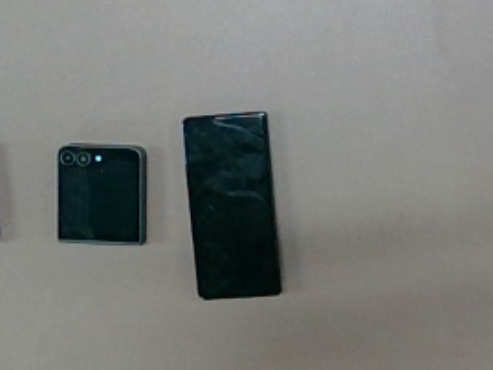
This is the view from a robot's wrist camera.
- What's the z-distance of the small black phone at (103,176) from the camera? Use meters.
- 0.591 m
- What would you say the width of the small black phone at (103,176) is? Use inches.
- 2.9 in
